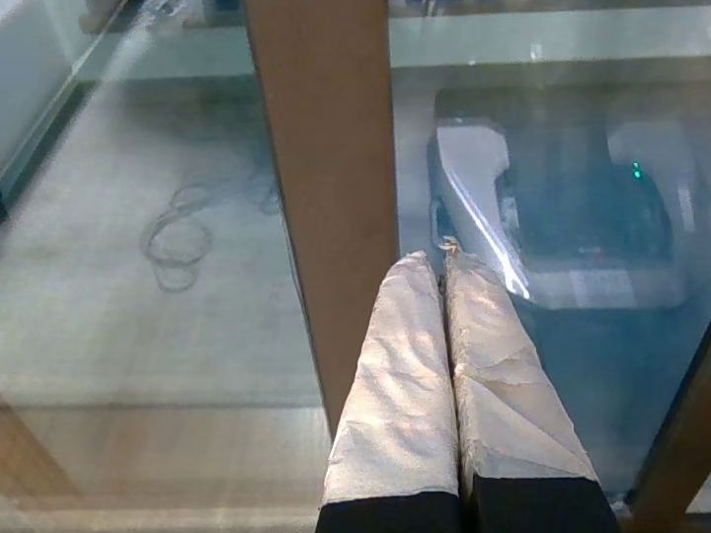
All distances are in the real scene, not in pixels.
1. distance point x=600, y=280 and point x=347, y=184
About 34.7 centimeters.
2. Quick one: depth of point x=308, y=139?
About 43.2 centimeters.
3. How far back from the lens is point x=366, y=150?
About 43.7 centimeters.
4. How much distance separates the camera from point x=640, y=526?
About 100.7 centimeters.
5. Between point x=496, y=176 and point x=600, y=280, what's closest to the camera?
Point x=496, y=176.
